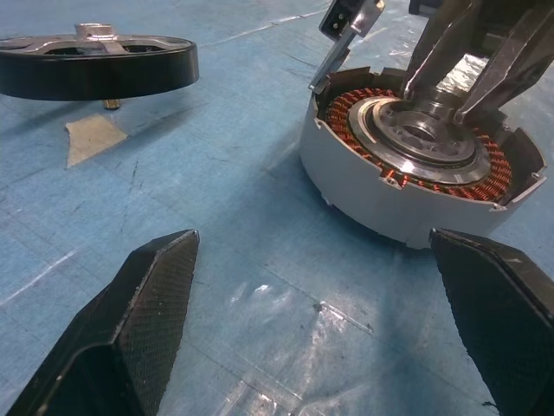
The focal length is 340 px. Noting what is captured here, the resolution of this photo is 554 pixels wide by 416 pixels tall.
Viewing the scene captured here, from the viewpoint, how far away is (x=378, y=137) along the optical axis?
0.129 metres

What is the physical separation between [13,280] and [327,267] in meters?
0.095

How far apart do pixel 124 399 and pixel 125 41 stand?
0.140 meters

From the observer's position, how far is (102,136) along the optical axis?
0.143 meters

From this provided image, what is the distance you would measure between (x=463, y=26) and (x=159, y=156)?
0.135 meters

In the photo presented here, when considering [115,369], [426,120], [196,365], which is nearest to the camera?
[115,369]

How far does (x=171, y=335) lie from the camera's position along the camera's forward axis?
8.1 cm

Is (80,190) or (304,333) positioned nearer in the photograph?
(304,333)

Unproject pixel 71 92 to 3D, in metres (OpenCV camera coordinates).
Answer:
(-0.073, -0.042, 0.117)

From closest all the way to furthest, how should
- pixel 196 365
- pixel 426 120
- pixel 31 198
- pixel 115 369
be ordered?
pixel 115 369
pixel 196 365
pixel 31 198
pixel 426 120

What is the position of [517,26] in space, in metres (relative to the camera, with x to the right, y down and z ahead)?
(0.086, -0.067, 0.121)

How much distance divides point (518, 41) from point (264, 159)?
0.103 m

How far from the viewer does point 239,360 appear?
0.091 metres

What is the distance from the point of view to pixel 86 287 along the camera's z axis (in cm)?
9.7

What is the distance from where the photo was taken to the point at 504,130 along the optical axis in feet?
0.456

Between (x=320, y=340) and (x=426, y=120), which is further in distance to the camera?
(x=426, y=120)

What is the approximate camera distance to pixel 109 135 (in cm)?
14.4

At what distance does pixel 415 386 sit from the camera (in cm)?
9.4

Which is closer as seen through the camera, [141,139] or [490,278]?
[490,278]

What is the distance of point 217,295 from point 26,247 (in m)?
0.061

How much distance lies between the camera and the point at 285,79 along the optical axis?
207mm

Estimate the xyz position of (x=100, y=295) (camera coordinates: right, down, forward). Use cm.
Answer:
(-3.5, 1.6, 6.6)
